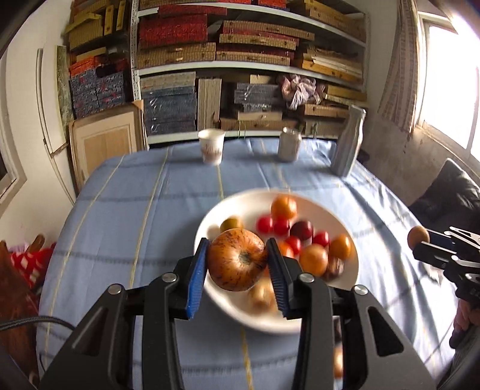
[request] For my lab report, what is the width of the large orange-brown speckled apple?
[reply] about 36 mm
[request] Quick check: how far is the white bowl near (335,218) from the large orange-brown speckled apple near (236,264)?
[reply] about 274 mm
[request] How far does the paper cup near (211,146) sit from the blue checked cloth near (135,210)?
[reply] about 247 mm
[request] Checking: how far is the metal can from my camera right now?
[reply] about 502 mm
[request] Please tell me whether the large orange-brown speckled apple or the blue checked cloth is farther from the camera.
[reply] the blue checked cloth
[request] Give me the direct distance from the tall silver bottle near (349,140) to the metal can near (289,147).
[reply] about 179 mm
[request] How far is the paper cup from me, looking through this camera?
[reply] about 463 mm
